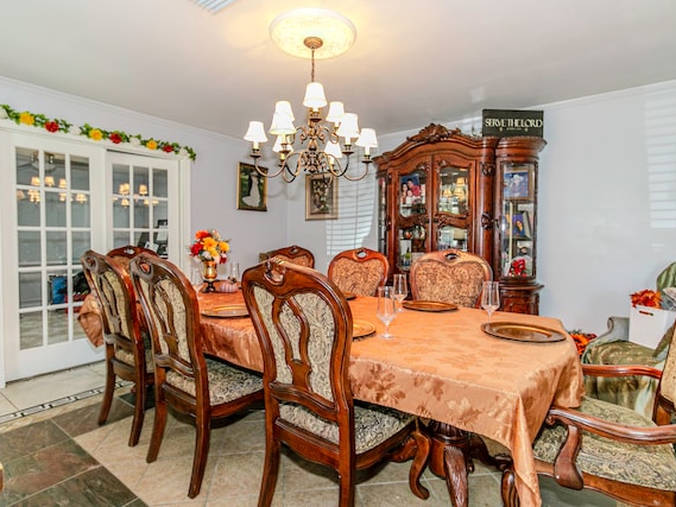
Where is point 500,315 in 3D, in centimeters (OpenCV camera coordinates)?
(81, 31, 190)

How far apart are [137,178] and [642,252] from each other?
4.44 m

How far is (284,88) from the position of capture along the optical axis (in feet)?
9.49

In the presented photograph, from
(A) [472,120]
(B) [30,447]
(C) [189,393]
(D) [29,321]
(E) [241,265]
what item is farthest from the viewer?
(E) [241,265]

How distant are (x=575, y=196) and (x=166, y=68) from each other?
337 cm

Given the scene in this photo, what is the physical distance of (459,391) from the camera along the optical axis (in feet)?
3.59

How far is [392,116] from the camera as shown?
3616mm

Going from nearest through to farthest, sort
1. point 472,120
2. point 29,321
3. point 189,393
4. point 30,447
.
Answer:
point 189,393
point 30,447
point 29,321
point 472,120

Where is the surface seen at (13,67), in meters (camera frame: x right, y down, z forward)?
(-2.23, -1.28, 2.55)

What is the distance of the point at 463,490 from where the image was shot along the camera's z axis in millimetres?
1360

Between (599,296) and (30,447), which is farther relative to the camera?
(599,296)

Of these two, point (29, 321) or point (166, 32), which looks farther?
point (29, 321)

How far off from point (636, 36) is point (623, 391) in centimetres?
200

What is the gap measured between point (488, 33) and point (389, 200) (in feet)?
5.79

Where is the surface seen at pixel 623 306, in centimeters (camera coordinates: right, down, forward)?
(231, 43, 310)

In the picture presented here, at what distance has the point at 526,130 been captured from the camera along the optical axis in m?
3.24

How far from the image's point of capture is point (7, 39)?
219 centimetres

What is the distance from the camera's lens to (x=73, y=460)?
75.8 inches

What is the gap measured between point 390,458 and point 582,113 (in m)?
3.13

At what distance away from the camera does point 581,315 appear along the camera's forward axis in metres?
3.28

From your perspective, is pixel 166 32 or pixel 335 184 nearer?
pixel 166 32

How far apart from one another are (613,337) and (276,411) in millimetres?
2451

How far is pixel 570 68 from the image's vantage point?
2606mm
